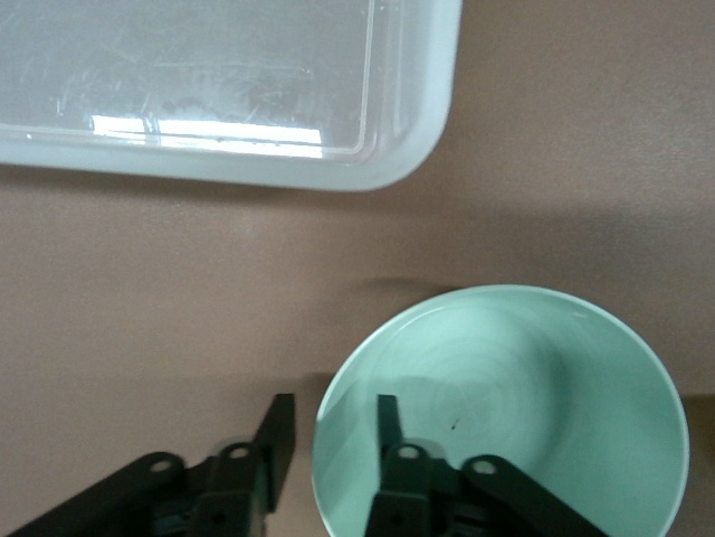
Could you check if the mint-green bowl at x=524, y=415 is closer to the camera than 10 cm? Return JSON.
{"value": false}

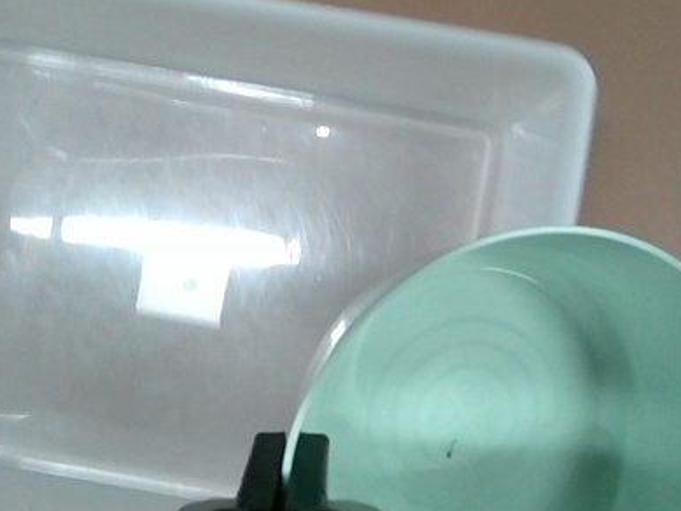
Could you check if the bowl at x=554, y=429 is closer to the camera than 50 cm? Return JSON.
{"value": true}

